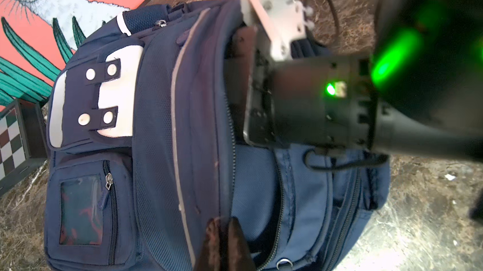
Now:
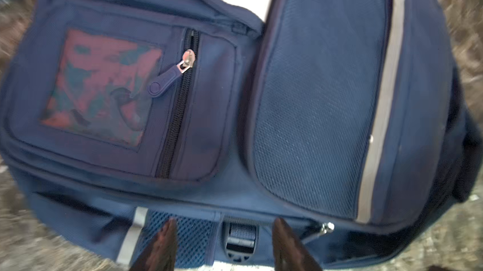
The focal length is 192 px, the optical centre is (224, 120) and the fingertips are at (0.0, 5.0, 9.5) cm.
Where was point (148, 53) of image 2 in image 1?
[94, 182]
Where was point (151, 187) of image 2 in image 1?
out of view
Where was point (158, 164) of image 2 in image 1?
[109, 255]
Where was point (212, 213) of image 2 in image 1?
out of view
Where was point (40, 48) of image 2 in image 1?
[49, 200]
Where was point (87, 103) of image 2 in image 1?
[75, 226]
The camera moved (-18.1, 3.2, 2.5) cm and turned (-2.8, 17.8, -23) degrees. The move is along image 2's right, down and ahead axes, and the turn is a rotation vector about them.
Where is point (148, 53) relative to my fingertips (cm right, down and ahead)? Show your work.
Same point in image 1: (94, 182)
Lens distortion: small
Without the rotation = (94, 182) rotated by (2.8, -17.8, 23) degrees = (-37, 103)
Shift in x = -37 − 148 = -185 px
Pixels from centre = -37 − 224 = -261 px
Depth = (focal length × move right − pixels from centre × move ahead) ÷ shift = (192 × (-18.1) − (-261) × 2.5) ÷ (-185) = (-3475.2 − (-652.5)) ÷ (-185) = -2822.7 ÷ (-185) = 15.3 cm
Right of the camera ≈ -6.0 cm
Down from the camera ≈ -5.0 cm
From the fingertips = (right, down, depth) − fingertips = (-6.0, -5.0, 15.3) − (0.0, 5.0, 9.5) = (-6.0, -10.0, 5.8) cm
Between the fingers? no
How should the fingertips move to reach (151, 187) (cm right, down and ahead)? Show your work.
Same point in image 1: out of view, so can't triangulate
Depth by eye ≈ 14.4 cm
Right of the camera ≈ -5.5 cm
Down from the camera ≈ 4.7 cm
From the fingertips = (right, down, depth) − fingertips = (-5.5, 4.7, 14.4) − (0.0, 5.0, 9.5) = (-5.5, -0.3, 4.9) cm
Between the fingers? no
